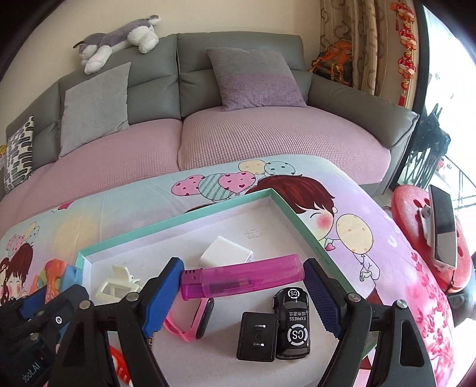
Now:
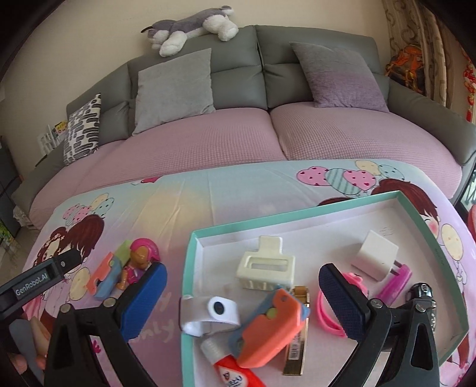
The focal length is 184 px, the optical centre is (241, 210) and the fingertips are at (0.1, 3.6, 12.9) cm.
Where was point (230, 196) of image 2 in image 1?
[114, 216]
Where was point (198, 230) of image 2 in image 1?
[82, 250]
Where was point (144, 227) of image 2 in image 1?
[58, 250]
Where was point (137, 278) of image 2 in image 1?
[53, 294]
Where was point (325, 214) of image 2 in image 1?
[183, 224]
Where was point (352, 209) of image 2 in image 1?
[213, 215]
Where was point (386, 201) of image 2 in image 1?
[256, 201]
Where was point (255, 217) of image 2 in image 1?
[122, 233]
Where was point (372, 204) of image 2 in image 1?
[237, 206]
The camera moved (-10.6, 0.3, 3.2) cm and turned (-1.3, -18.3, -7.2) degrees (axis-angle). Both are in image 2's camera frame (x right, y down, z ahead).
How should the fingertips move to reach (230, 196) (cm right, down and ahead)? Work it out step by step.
Same point in image 1: (114, 216)
Lens distortion: too large to triangulate
Depth ≈ 27.9 cm
Right of the camera = (x − centre x) × depth / focal length = (230 − 241) × 27.9 / 184 = -1.7 cm
Down from the camera = (y − centre y) × depth / focal length = (196 − 210) × 27.9 / 184 = -2.1 cm
From the fingertips = (right, down, depth) − fingertips = (-1.7, -2.1, 27.9) − (0.1, 3.6, 12.9) = (-1.8, -5.7, 15.0) cm
Would closing now pinch that exact spot? no
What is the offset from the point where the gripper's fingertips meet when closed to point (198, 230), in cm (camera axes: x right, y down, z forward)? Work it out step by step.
Same point in image 1: (82, 250)
Lens distortion: too large to triangulate
Depth ≈ 20.1 cm
Right of the camera ≈ -4.8 cm
Down from the camera ≈ 2.3 cm
From the fingertips = (right, down, depth) − fingertips = (-4.8, 2.3, 20.1) − (0.1, 3.6, 12.9) = (-4.9, -1.3, 7.2) cm
Would closing now pinch that exact spot? no
